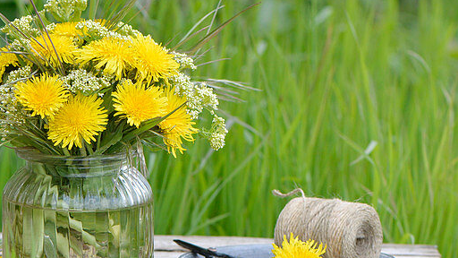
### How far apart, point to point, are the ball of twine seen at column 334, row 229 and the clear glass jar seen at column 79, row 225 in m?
0.195

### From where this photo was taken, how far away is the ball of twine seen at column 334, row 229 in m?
0.993

